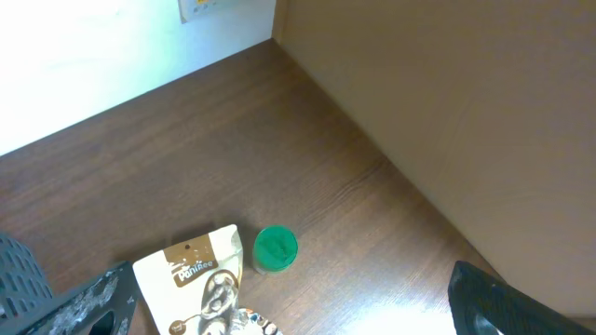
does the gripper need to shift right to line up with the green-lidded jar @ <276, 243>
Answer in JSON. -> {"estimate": false}
